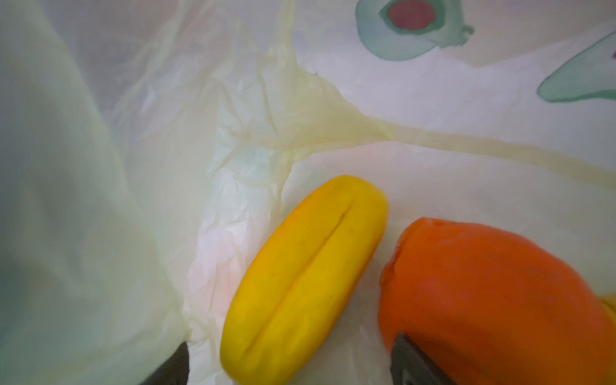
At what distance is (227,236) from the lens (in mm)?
169

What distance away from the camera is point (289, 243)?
0.115 m

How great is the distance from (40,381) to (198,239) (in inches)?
4.43

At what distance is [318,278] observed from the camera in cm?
10.6

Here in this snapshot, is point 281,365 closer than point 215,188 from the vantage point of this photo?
Yes

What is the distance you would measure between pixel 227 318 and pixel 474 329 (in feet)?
0.310

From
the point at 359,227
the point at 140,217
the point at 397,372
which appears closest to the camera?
the point at 397,372

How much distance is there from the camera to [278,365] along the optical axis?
0.292ft

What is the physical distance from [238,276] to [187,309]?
0.118ft

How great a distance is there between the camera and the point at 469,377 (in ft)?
0.269

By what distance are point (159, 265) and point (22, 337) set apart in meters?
0.087

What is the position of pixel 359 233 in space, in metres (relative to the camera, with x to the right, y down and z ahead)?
(0.025, 0.020, 0.121)

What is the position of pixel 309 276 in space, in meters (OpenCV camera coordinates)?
(0.000, 0.036, 0.107)

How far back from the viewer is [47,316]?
13.8cm

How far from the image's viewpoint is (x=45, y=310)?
0.460ft

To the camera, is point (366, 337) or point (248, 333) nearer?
point (248, 333)

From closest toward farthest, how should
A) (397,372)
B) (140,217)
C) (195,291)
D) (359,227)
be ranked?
(397,372), (359,227), (195,291), (140,217)

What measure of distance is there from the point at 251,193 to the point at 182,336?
0.331 feet

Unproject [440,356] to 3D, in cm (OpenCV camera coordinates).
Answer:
(4.7, 5.5, 8.6)

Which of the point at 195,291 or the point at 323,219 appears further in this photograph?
the point at 195,291

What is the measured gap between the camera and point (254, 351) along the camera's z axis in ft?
0.301

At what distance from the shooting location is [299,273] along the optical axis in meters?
0.109

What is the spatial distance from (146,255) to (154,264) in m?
0.011
